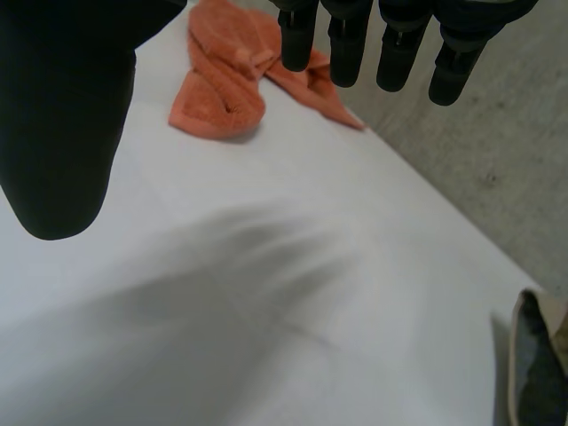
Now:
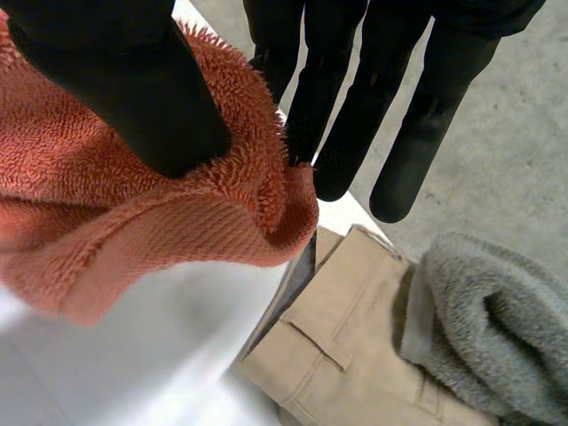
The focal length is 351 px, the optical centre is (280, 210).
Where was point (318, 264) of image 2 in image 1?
[553, 335]
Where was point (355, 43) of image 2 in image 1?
[504, 103]
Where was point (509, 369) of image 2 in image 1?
out of view
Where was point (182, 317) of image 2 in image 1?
[424, 390]
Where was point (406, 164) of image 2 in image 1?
moved
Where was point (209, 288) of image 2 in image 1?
[435, 359]
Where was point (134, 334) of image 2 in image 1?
[391, 406]
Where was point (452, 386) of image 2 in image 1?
out of view
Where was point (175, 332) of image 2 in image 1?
[424, 408]
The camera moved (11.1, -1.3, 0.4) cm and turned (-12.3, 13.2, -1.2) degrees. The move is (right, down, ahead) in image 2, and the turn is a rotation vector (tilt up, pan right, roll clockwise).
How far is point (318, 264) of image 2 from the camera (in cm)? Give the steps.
In image 1: (553, 335)
Lens distortion: small
Without the rotation = (553, 335) rotated by (12.3, -13.2, 1.2) degrees = (431, 248)
Disparity in x = 431 - 318 = 113 px
Pixels from centre = 431 - 280 = 151 px
Depth = (focal length · move right - pixels from centre · move ahead) / disparity = (351 · 11.1 - 151 · 0.4) / 113 = (3896.1 - 60.4) / 113 = 3835.7 / 113 = 33.9 cm
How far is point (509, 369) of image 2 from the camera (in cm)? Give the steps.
In image 1: out of view, so can't triangulate
Depth ≈ 19.9 cm
